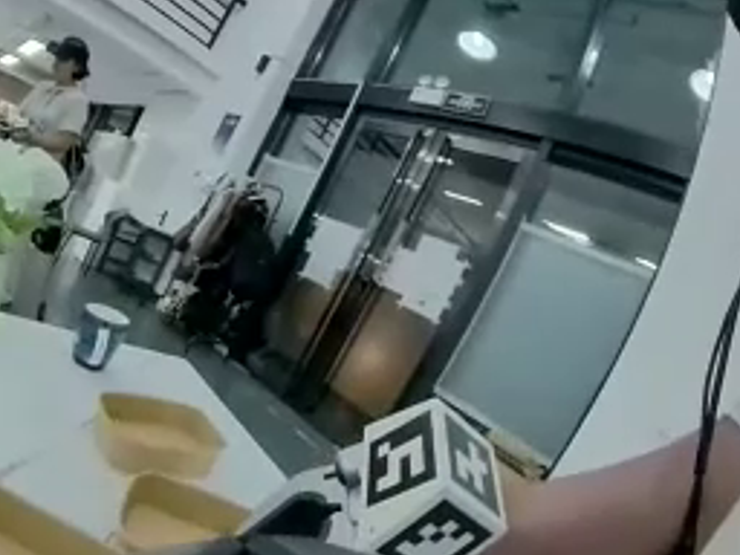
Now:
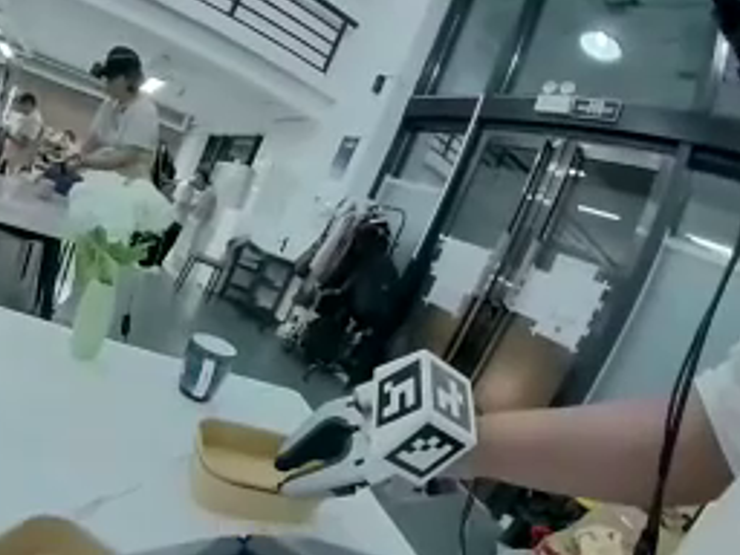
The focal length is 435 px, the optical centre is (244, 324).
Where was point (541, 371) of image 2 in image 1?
[407, 341]
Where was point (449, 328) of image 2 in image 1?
[322, 301]
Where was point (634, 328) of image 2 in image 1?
[491, 302]
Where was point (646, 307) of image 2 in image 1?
[502, 285]
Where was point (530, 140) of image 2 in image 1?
[403, 128]
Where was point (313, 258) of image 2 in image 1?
[192, 233]
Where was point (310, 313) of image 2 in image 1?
[190, 287]
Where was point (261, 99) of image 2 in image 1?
[145, 70]
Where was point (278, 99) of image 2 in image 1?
[162, 71]
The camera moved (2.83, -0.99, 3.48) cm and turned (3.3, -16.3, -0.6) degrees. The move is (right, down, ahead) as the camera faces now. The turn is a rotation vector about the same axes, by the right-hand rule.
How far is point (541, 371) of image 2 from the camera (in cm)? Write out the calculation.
Same point in image 1: (407, 341)
Lens distortion: too large to triangulate
Depth ≈ 245.8 cm
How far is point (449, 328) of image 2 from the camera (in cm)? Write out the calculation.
Same point in image 1: (322, 301)
Lens distortion: too large to triangulate
Depth ≈ 310.8 cm
